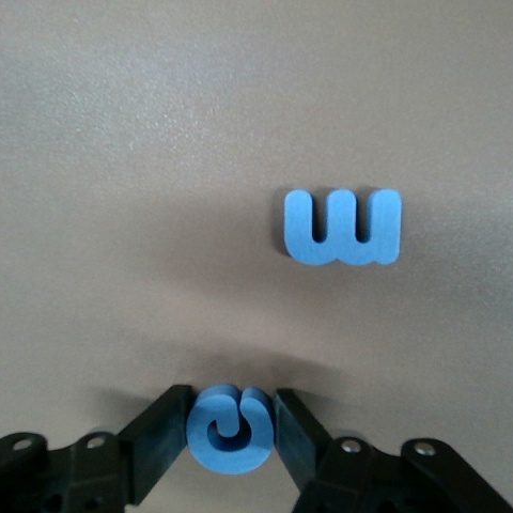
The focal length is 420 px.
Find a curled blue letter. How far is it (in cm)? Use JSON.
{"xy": [229, 437], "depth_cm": 15.1}
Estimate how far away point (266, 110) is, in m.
0.134
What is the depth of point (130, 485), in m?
0.118
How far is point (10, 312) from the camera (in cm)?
14.9
